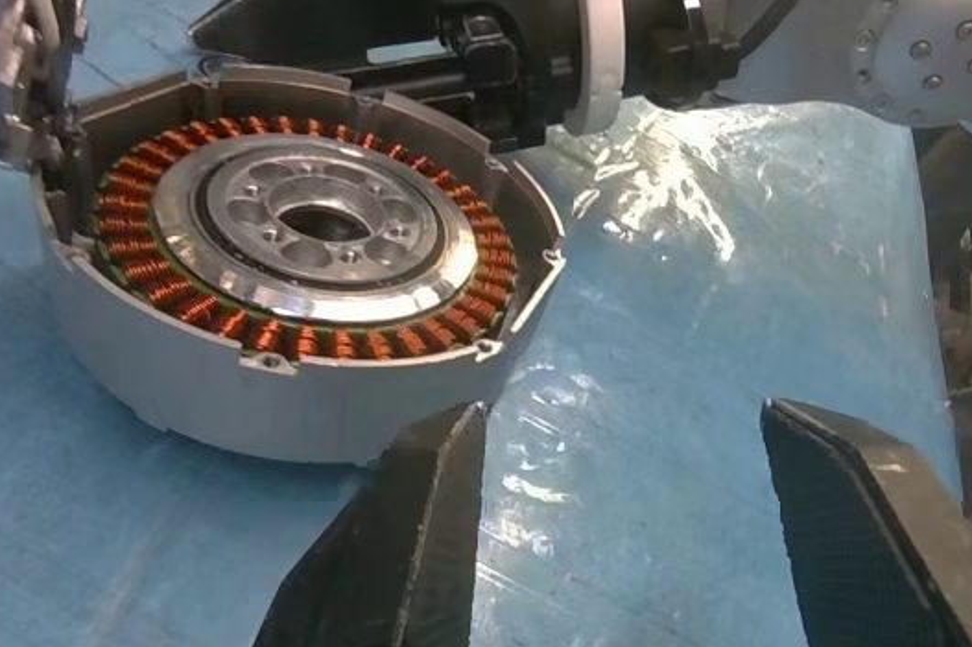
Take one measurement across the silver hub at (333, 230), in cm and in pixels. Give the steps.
True span ~ 5.8 cm
Edge pixels: (154, 207), (476, 249)
Span in the image = sqrt((476 - 154)**2 + (249 - 207)**2) = 325 px
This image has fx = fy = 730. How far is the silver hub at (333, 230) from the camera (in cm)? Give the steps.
Distance from the camera = focal length * true span / span in the image = 730 * 5.8 / 325 = 13.0 cm
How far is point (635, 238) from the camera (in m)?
0.226
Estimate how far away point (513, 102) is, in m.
0.196
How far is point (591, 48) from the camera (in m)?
0.186
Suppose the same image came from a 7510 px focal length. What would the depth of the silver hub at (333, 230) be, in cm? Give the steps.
Distance from the camera = focal length * true span / span in the image = 7510 * 5.8 / 325 = 134.0 cm
